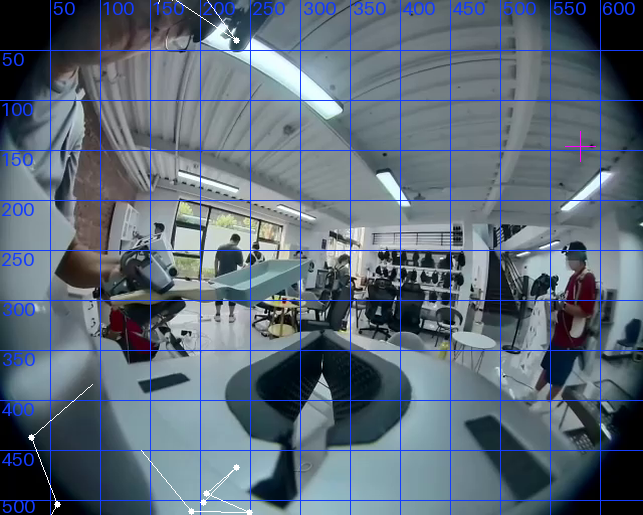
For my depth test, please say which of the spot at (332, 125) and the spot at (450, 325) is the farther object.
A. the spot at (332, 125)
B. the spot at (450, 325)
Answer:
B
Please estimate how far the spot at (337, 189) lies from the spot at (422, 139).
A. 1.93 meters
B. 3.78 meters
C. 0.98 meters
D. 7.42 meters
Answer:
A
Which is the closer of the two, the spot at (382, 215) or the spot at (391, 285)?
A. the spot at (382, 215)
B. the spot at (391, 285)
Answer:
B
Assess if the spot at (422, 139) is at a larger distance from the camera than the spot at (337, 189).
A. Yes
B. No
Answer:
B
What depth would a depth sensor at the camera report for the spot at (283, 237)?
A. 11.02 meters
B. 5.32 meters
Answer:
B
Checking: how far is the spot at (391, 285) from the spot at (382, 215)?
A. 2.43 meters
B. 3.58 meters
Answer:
A
